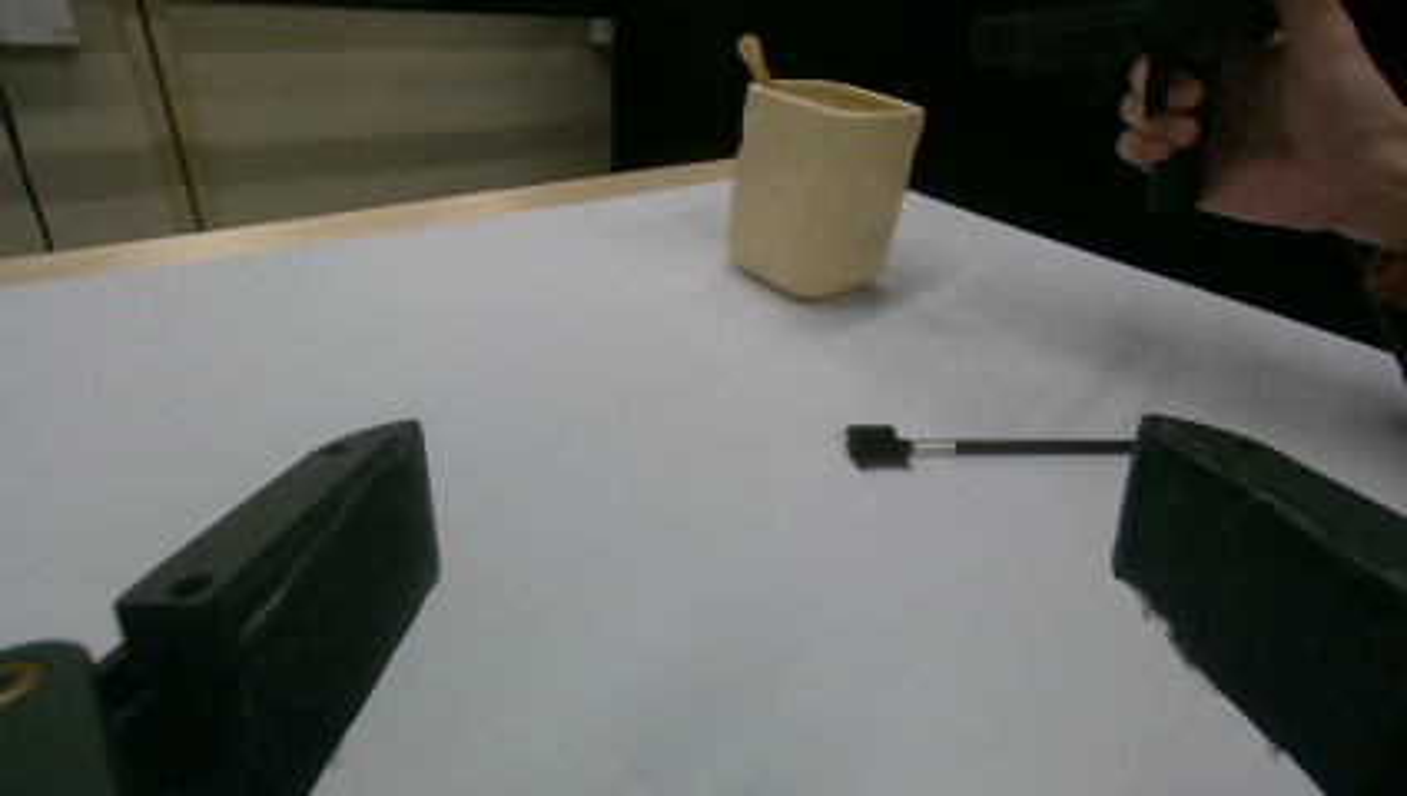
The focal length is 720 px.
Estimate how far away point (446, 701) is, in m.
0.19
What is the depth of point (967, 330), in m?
0.42
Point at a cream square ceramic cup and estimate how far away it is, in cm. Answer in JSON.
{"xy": [827, 147], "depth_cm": 37.6}
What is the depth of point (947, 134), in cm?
106.7
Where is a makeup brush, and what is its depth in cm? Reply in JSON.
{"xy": [881, 449], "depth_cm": 30.5}
